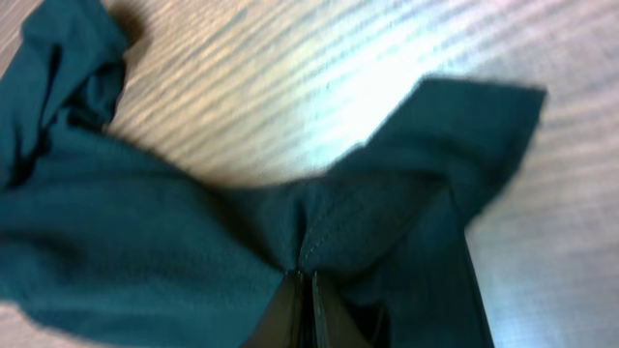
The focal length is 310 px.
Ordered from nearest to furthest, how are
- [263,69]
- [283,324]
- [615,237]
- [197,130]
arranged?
[283,324], [615,237], [263,69], [197,130]

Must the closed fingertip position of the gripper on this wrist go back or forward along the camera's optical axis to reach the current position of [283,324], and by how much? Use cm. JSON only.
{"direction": "back", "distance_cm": 3.3}

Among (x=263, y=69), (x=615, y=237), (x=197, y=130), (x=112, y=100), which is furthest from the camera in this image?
(x=112, y=100)

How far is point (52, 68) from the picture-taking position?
0.721ft

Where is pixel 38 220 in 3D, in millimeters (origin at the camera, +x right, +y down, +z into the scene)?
(-222, 40, 257)

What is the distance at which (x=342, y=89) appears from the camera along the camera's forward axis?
17.8cm

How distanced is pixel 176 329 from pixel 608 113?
0.281 meters

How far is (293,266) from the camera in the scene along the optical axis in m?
0.178

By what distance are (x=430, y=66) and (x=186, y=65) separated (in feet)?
0.516

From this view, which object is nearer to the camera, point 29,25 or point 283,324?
point 283,324

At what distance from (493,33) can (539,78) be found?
30mm

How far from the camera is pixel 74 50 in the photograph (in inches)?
8.23

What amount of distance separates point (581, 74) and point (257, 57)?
0.165 m

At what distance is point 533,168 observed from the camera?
0.149 m

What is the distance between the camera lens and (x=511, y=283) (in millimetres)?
157

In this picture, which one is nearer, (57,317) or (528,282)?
(528,282)

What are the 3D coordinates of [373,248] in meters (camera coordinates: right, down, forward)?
(0.035, 0.039, 0.162)

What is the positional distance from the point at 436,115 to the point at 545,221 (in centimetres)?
7.2

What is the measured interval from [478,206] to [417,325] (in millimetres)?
71

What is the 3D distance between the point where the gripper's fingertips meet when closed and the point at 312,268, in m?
0.072

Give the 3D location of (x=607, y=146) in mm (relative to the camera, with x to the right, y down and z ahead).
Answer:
(133, -12, 138)

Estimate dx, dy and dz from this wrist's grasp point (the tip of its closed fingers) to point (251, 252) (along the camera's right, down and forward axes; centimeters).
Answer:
(-3.3, 1.4, 9.8)

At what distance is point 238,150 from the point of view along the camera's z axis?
207 mm

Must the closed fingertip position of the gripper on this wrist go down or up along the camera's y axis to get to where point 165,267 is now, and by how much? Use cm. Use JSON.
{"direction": "down", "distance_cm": 2.9}

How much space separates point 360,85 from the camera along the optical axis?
0.571 feet

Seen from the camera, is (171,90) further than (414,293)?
Yes

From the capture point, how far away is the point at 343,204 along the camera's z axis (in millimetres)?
165
